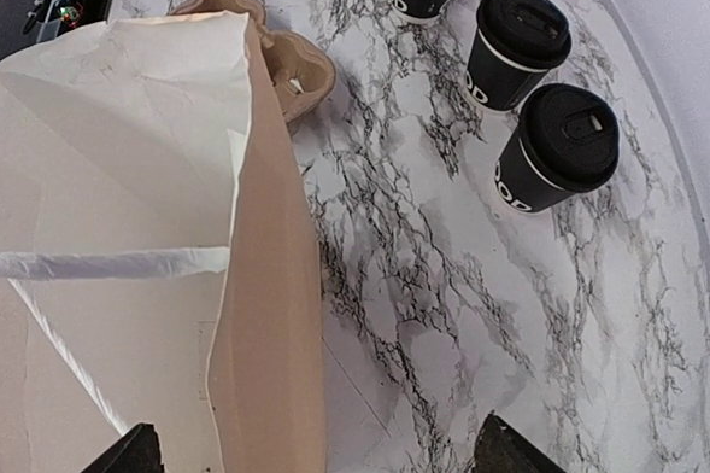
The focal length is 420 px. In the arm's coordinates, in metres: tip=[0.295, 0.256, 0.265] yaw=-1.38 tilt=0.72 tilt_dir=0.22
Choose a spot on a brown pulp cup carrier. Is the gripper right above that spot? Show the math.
Brown pulp cup carrier: at (301, 70)
Going straight down, the gripper lands at: (324, 380)
Gap right in the image ≈ -0.016 m
Gap up in the image ≈ 0.290 m
Image right, in the arm's axes = (cos(yaw), sin(yaw)) = (cos(-1.38), sin(-1.38)) = (0.190, -0.982)
Image up, in the arm's axes = (-sin(yaw), cos(yaw)) = (0.982, 0.190)
Move = gap right * image right + gap up * image up = -0.016 * (0.190, -0.982) + 0.290 * (0.982, 0.190) = (0.282, 0.071) m
Target = tip + move = (0.295, 0.256) + (0.282, 0.071) = (0.577, 0.327) m
Length of the move = sqrt(0.282^2 + 0.071^2) = 0.291 m
Lined up (within 0.02 m)? 0.291 >= 0.02, so no
